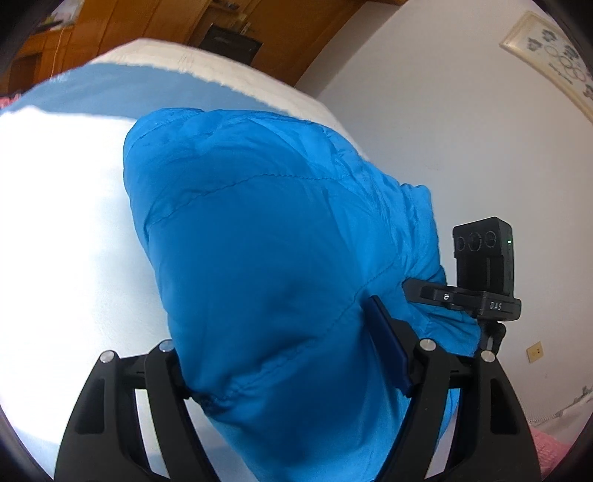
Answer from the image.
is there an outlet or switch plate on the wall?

Yes, low on the right.

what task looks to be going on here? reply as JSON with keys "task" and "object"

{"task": "handling a piece of fabric with the gripper", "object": "blue cloth or garment"}

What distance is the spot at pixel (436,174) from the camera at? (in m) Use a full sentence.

By my estimate, the spot at pixel (436,174) is 1.015 m from the camera.

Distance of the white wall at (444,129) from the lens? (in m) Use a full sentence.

Seen from the camera, the white wall at (444,129) lies at a depth of 0.955 m.

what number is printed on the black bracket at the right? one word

045

